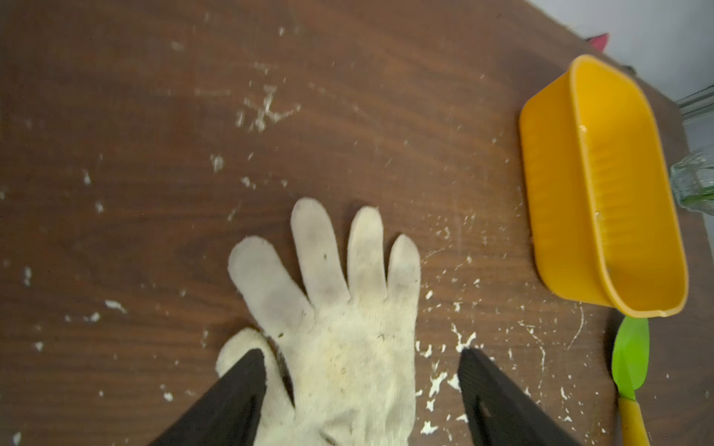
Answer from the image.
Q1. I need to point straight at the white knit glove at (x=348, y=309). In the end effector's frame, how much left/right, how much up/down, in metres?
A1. 0.008 m left, 0.044 m down

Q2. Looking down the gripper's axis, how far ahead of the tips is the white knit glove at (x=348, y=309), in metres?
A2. 0.069 m

